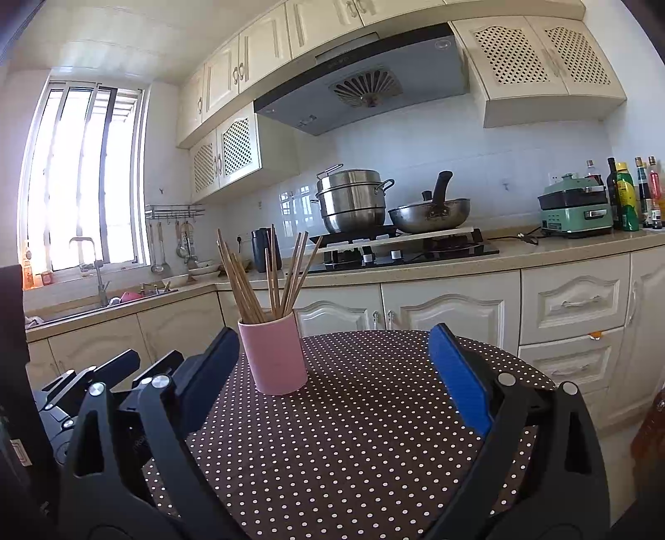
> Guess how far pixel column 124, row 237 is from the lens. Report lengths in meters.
1.250 meters.
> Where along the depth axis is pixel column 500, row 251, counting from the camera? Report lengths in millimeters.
652 millimeters.
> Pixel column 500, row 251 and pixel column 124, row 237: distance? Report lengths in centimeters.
195.1 centimeters.
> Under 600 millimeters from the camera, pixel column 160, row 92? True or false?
False.
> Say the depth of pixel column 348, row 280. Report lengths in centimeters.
79.2 centimeters.
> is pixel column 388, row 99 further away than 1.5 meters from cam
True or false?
False.
